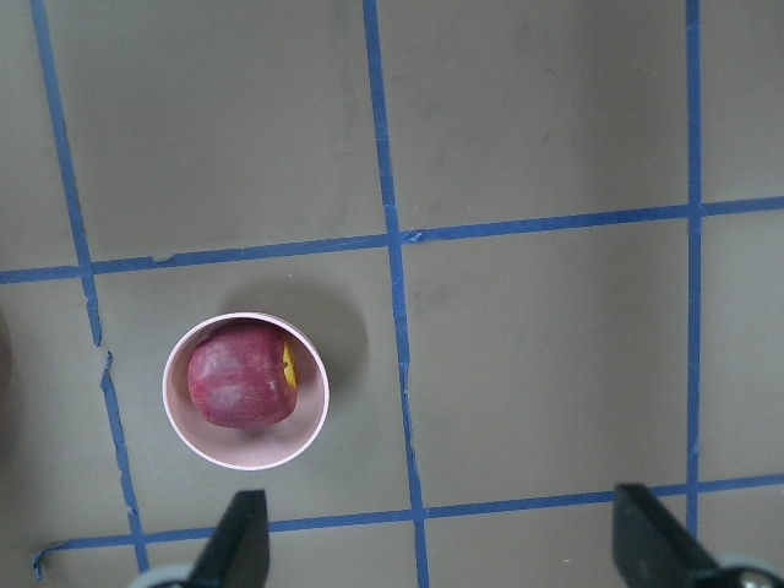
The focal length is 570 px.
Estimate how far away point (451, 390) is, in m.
0.469
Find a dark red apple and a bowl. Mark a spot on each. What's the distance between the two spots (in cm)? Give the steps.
Dark red apple: pixel (240, 368), depth ~ 39.1 cm
Bowl: pixel (265, 447), depth ~ 43.9 cm
Difference in the image plane ~ 6.8 cm
Depth difference = 43.9 - 39.1 = 4.8 cm
Straight-line distance = sqrt(difference in the image plane**2 + depth difference**2) = sqrt(6.8**2 + 4.8**2) = 8.3 cm
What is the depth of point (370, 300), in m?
0.455
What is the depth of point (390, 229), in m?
0.444
